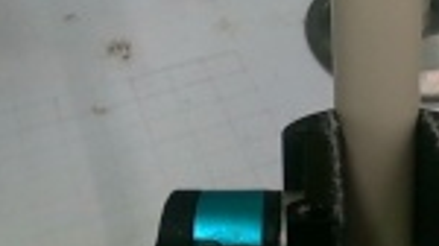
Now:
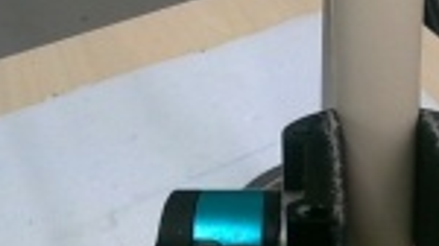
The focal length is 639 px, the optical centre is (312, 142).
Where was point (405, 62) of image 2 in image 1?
moved
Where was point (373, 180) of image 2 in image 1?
moved
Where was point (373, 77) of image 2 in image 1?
moved
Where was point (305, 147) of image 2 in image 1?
on the gripper
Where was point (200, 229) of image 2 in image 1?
on the gripper
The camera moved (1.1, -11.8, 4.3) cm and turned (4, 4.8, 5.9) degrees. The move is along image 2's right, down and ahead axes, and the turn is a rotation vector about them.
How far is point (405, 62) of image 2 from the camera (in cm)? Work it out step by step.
In image 1: it moved, so can't triangulate
Depth by eye ≈ 9.7 cm
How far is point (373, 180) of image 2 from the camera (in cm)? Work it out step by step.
In image 1: it moved, so can't triangulate
Depth by eye ≈ 10.4 cm
